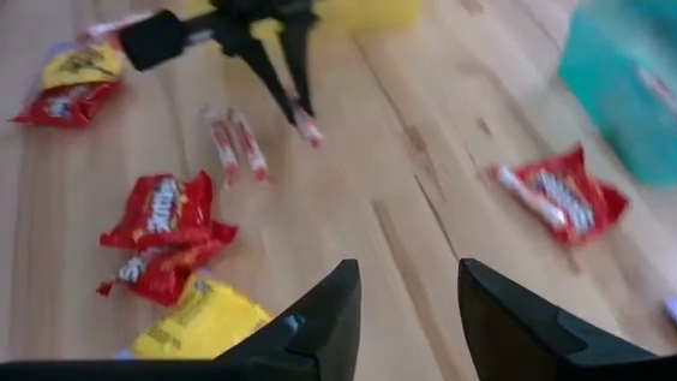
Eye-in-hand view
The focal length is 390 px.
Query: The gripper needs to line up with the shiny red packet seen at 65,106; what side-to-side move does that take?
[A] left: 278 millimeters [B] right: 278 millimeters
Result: A
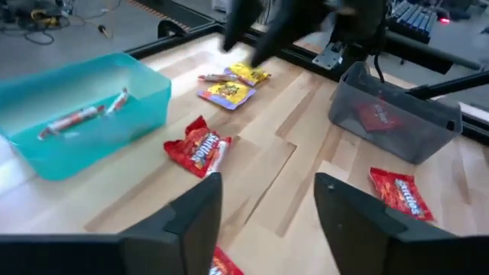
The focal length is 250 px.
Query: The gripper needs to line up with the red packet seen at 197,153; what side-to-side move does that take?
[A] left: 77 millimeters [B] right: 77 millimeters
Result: A
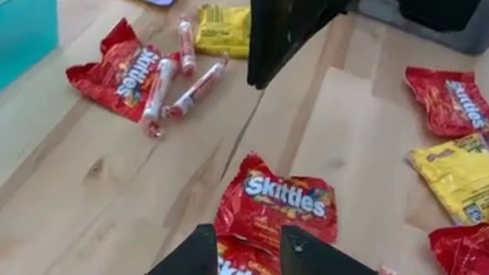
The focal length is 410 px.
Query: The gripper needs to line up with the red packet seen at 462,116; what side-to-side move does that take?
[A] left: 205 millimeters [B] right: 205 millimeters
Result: B
